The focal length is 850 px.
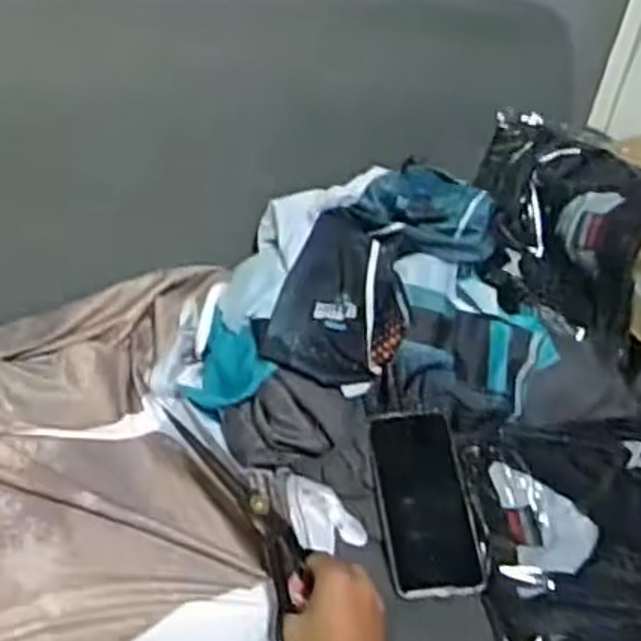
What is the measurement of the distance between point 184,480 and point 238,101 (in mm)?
479

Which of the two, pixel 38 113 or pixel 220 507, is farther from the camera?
pixel 38 113

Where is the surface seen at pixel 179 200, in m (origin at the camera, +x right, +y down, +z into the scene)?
(-0.181, -0.153, 1.079)

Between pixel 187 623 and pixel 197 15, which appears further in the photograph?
pixel 197 15

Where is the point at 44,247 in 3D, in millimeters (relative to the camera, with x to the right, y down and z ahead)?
(-353, -93, 1070)

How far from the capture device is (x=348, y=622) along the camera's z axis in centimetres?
64.0

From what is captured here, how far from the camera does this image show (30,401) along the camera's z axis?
853mm

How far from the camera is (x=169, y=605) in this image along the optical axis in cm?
69.6

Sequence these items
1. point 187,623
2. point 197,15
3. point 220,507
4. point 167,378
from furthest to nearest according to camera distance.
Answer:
1. point 197,15
2. point 167,378
3. point 220,507
4. point 187,623

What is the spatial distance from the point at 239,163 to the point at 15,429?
1.419 feet

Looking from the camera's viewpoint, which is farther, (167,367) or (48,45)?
(48,45)

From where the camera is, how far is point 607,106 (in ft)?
4.11

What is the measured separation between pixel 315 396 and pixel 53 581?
27.7cm

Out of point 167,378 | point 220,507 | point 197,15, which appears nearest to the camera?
point 220,507

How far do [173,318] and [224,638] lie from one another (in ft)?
1.16

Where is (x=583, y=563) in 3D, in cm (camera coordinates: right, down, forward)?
(22.3, 20.7, 75.4)

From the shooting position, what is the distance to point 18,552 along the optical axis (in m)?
0.72

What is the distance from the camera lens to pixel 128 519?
2.493 ft

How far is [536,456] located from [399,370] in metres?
0.15

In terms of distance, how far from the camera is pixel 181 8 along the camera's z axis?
0.98 m

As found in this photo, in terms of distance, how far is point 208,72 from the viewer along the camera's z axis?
101.6cm

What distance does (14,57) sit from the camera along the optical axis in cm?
98.6

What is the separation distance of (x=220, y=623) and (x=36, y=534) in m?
0.18
